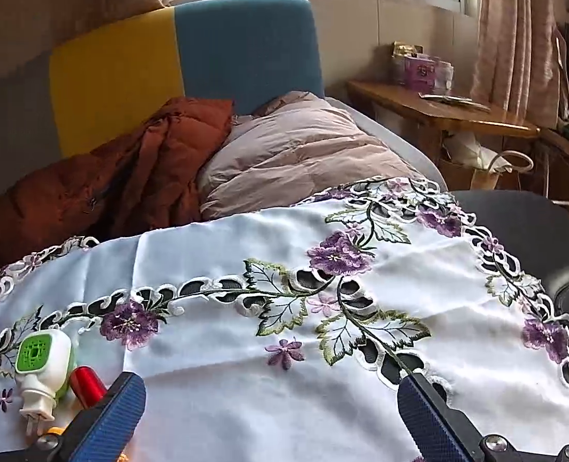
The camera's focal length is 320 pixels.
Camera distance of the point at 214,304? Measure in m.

0.265

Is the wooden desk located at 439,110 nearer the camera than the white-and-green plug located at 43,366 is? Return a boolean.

false

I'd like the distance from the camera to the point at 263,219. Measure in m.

0.366

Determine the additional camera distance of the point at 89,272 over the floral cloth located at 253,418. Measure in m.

0.127

